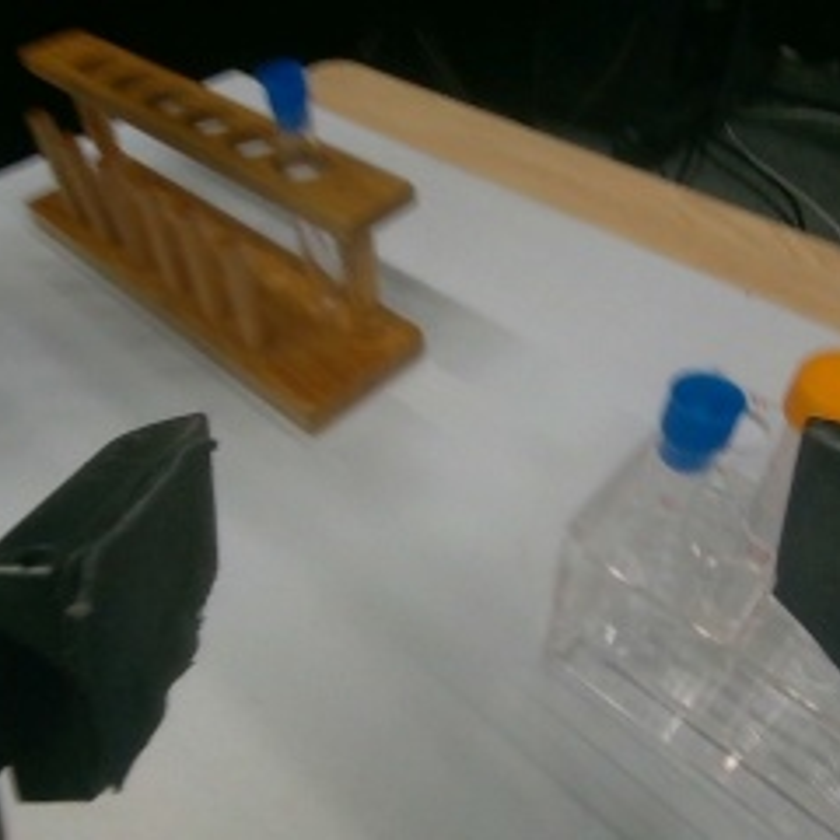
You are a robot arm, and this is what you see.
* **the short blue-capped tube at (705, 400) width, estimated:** 0.014 m
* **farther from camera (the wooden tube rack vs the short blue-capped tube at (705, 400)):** The wooden tube rack
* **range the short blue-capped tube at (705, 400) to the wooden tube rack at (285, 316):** 0.222 m
